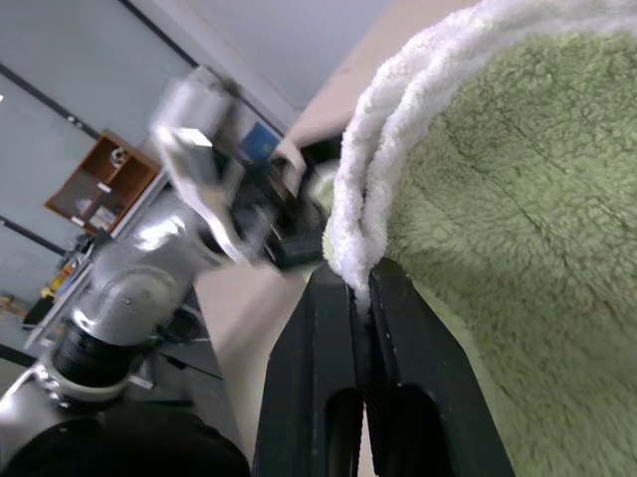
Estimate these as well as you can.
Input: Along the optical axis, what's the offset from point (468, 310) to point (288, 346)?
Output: -2.8 cm
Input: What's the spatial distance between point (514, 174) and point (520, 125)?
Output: 1.2 cm
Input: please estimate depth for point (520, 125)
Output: 9.4 cm
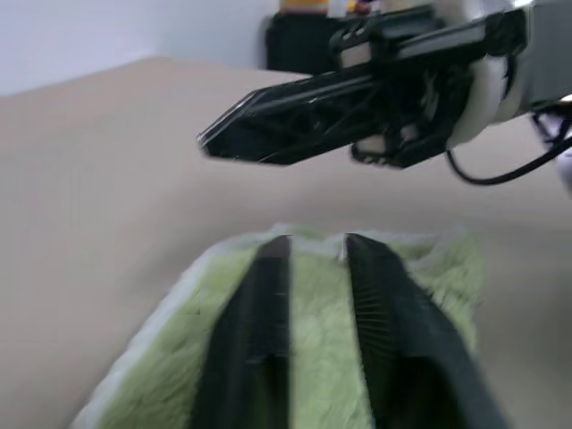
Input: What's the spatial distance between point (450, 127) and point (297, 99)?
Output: 7.1 cm
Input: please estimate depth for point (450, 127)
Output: 15.2 cm
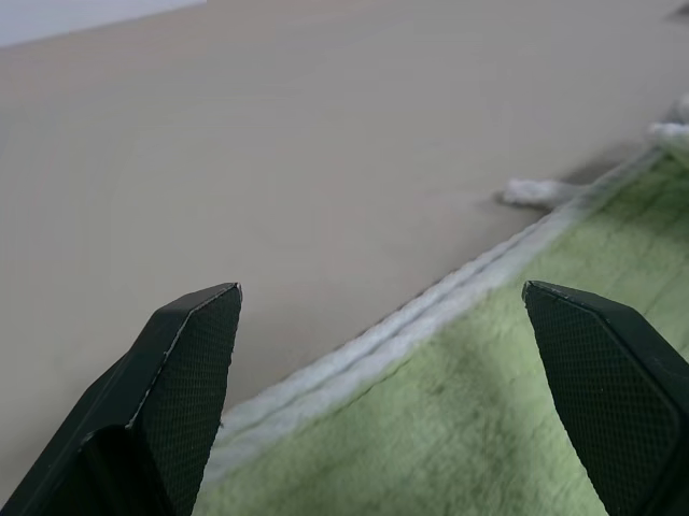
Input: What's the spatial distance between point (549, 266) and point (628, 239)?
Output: 3.5 cm
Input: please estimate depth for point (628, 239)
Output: 16.0 cm
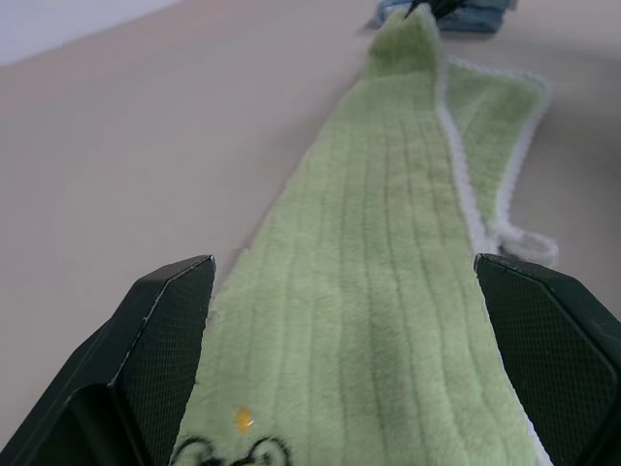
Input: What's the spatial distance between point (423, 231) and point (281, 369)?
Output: 9.4 cm
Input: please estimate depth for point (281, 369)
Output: 14.6 cm
